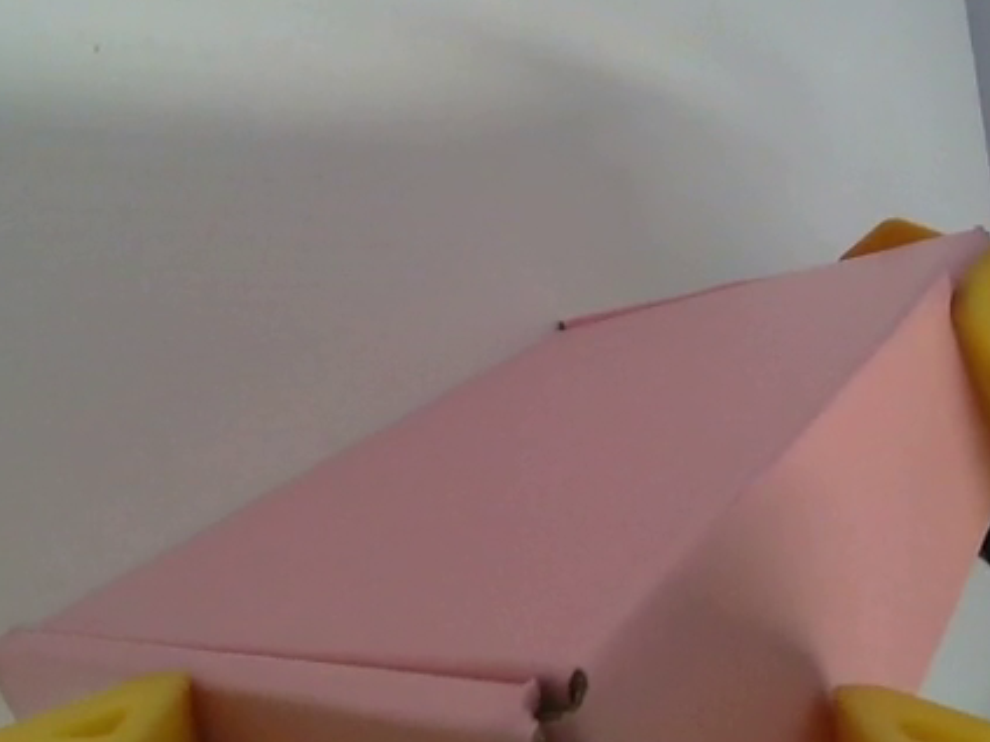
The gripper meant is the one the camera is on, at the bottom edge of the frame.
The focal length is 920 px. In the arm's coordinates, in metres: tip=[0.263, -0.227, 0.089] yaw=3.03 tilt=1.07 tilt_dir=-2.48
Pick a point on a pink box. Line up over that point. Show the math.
Pink box: pixel (595, 579)
Where the gripper would land: (531, 731)
Error right in the image ~ -0.006 m, ignoring height (the point only appears right of the landing spot because of the viewpoint)
Error up in the image ~ 0.015 m
Image right, in the arm's axes = (cos(yaw), sin(yaw)) = (cos(3.03), sin(3.03)) = (-0.994, 0.111)
Image up, in the arm's axes = (-sin(yaw), cos(yaw)) = (-0.111, -0.994)
Move = error right * image right + error up * image up = -0.006 * (-0.994, 0.111) + 0.015 * (-0.111, -0.994) = (0.004, -0.016) m
Target = tip + move = (0.263, -0.227) + (0.004, -0.016) = (0.267, -0.243) m
Distance to move = sqrt(0.004**2 + (-0.016)**2) = 0.016 m
Lined up to begin with (within 0.02 m)? 0.016 < 0.02, so yes
